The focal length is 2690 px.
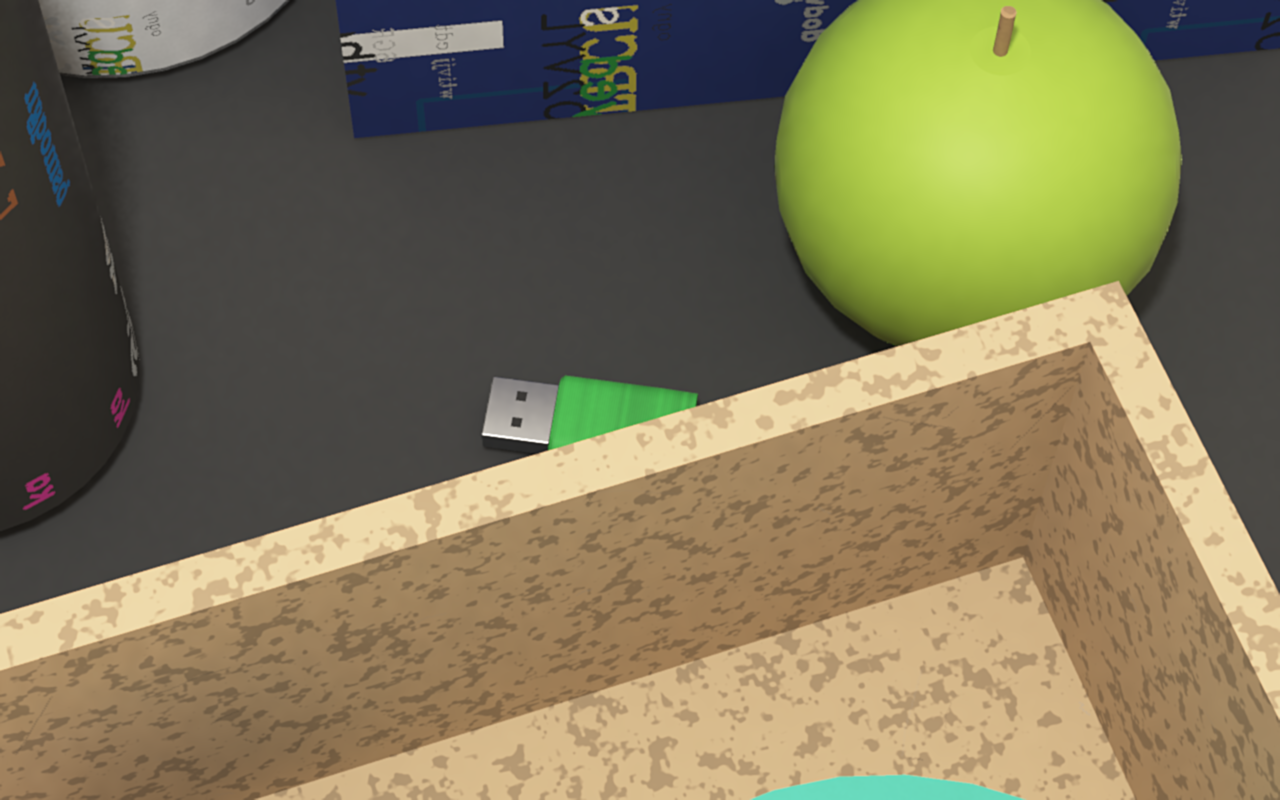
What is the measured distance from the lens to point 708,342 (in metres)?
0.485

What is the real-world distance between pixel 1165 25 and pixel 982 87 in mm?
86

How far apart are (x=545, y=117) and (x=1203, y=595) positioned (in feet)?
0.581

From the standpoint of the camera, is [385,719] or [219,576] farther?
[385,719]

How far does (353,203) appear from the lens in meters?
0.498

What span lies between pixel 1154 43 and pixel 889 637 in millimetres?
135

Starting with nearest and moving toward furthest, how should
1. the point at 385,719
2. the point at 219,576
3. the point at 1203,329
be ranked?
1. the point at 219,576
2. the point at 385,719
3. the point at 1203,329

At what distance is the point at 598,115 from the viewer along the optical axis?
20.03 inches

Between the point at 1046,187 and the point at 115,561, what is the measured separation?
0.556 ft

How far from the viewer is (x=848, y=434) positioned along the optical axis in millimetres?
397

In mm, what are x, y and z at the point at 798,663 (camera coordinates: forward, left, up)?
(450, -27, -44)

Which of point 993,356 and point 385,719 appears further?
point 385,719

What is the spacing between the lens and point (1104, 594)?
42.5 centimetres

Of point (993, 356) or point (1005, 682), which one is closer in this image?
point (993, 356)

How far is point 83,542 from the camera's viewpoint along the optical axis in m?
0.463

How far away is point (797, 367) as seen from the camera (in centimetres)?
48.2

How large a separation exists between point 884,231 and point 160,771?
0.144 meters

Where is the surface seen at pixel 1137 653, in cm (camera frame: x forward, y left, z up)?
(41.8, -7.7, -3.9)

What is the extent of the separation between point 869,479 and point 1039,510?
0.045 metres

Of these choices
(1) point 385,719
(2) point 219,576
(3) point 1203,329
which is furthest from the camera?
(3) point 1203,329

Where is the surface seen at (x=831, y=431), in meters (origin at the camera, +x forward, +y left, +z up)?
(0.394, -0.028, -0.005)

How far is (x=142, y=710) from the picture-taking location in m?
0.395

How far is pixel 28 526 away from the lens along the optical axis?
0.464m
